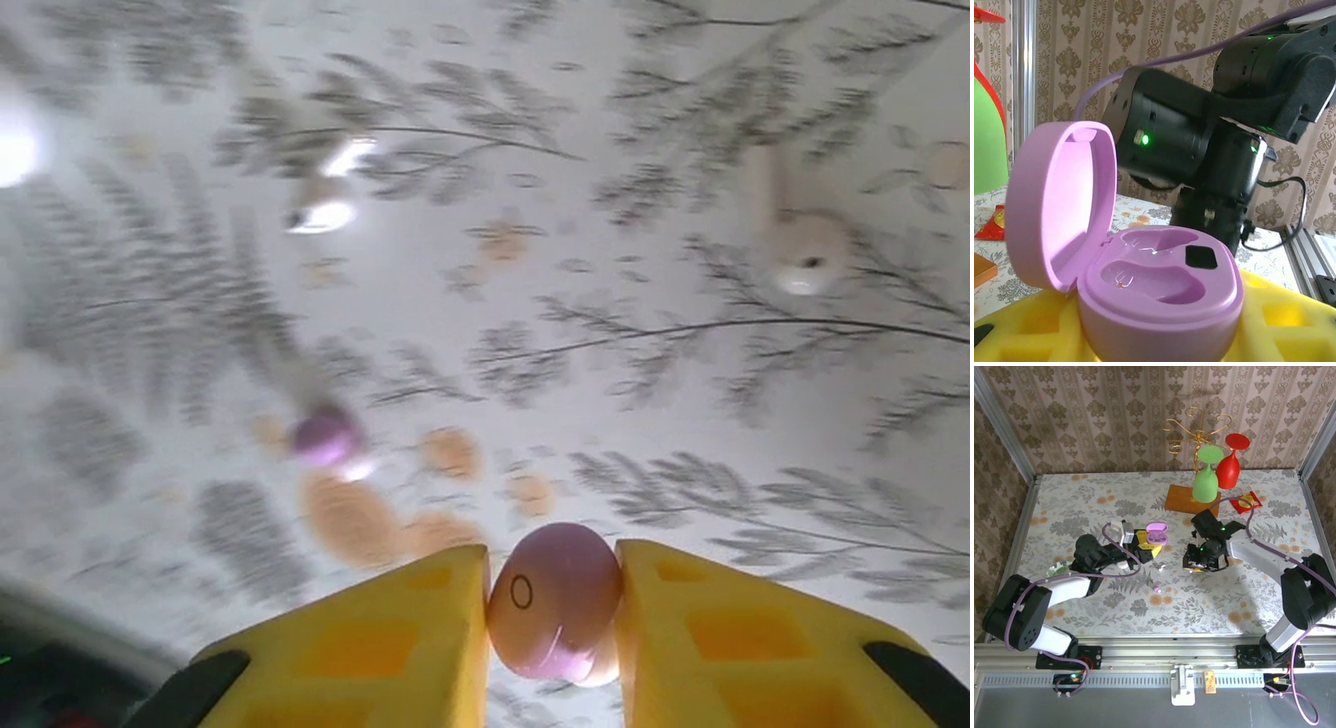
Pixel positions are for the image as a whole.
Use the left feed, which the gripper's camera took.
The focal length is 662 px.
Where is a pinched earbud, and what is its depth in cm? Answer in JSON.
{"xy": [544, 601], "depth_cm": 8.2}
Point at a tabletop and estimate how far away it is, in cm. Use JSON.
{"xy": [676, 425], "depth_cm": 16.4}
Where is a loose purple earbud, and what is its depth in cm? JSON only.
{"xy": [323, 436], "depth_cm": 20.1}
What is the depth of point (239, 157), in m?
0.19
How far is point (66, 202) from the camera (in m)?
0.23
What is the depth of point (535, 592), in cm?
8.2
